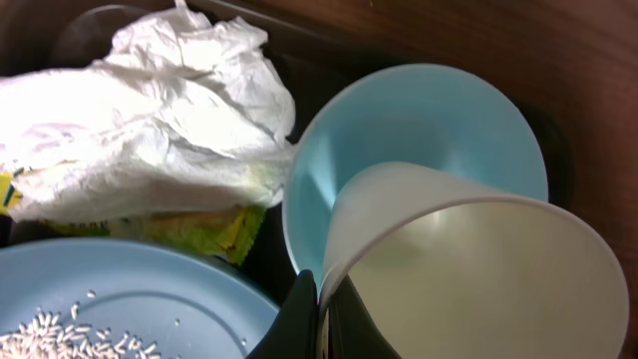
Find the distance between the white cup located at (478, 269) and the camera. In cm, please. about 12.9 centimetres
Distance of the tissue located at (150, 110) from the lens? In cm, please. about 13.0 centimetres
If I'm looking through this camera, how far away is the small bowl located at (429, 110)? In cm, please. about 15.2 centimetres
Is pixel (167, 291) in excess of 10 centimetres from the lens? yep
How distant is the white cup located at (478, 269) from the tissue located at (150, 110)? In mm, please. about 147 millimetres
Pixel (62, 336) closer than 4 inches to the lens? nope
